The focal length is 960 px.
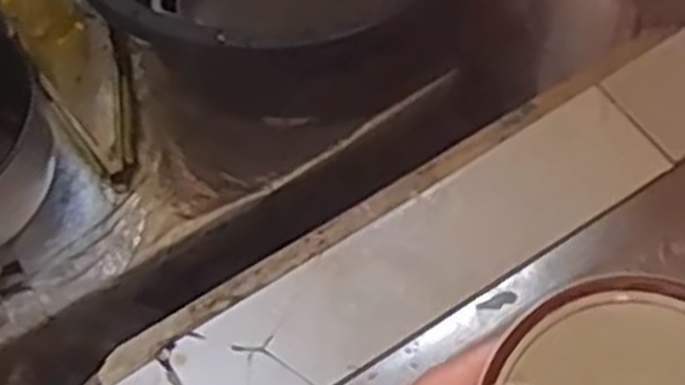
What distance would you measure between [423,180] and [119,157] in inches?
14.40

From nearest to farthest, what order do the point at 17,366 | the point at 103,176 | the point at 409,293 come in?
the point at 409,293
the point at 103,176
the point at 17,366

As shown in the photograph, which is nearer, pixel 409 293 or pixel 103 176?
pixel 409 293

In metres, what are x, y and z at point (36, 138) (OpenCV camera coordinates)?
(-0.277, -0.049, 0.879)

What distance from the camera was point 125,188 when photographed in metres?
0.963

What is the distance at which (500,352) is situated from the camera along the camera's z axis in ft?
1.583

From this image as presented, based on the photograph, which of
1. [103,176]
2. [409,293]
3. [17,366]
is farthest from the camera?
[17,366]

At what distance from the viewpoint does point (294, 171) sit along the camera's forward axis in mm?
970

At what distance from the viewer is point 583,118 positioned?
0.764 metres

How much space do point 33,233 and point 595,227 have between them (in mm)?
551

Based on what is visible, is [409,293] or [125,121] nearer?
[409,293]

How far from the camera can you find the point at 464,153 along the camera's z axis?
0.754 meters

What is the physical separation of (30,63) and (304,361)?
18.95 inches

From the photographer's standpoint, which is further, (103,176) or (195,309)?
(103,176)

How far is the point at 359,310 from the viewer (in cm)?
70.3

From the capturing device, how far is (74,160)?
984mm

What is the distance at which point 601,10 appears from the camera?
87.8 centimetres

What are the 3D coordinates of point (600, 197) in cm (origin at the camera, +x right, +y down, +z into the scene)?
(19.7, 0.4, 72.7)

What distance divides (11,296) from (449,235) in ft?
1.459

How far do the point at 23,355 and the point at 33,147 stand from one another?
45.7 centimetres

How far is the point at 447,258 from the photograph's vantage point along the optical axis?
2.349 feet

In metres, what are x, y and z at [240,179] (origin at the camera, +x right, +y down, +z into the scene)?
(-0.102, -0.013, 0.966)

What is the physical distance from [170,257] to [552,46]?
443mm
